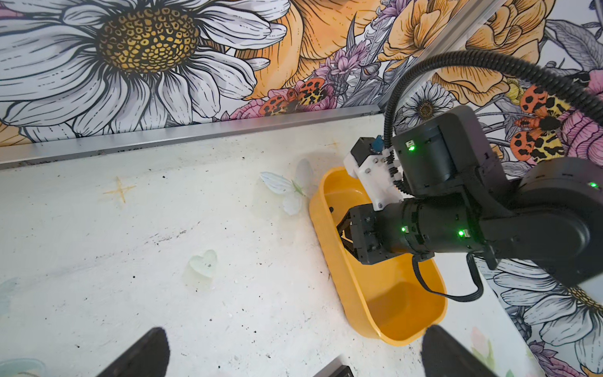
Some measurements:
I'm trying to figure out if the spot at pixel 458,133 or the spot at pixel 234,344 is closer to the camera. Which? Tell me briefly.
The spot at pixel 458,133 is nearer the lens.
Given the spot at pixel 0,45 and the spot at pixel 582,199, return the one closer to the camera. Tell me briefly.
Should be the spot at pixel 582,199.
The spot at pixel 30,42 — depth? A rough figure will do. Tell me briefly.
Depth: 24 cm.
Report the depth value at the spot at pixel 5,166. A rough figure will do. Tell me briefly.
Its depth is about 29 cm.
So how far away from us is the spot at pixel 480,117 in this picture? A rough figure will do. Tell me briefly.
The spot at pixel 480,117 sits about 57 cm away.
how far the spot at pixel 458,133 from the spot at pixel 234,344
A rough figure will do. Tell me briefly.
roughly 31 cm
